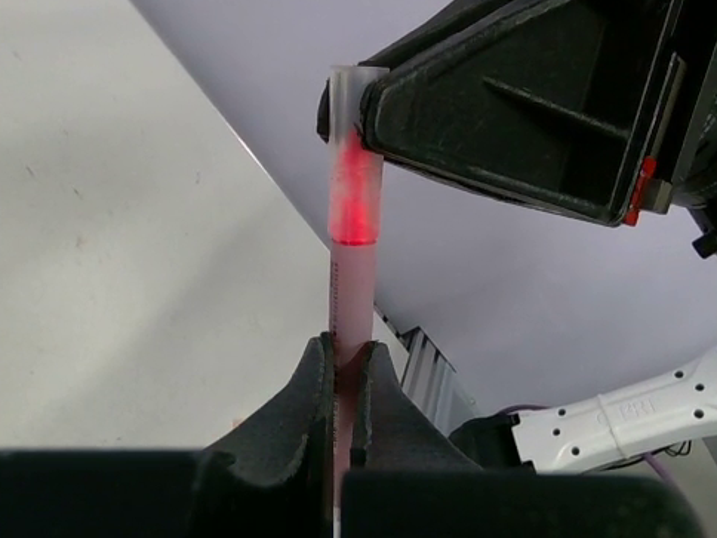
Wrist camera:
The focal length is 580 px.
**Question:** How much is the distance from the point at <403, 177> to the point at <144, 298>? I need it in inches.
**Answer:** 15.0 inches

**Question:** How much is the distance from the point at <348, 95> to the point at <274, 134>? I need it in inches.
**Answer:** 25.7 inches

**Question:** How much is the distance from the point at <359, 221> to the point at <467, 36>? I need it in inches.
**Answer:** 1.9 inches

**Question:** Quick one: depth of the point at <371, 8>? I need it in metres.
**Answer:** 0.664 metres

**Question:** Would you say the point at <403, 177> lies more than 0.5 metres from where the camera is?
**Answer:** yes

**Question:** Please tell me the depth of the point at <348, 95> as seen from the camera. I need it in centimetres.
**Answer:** 12.5 centimetres

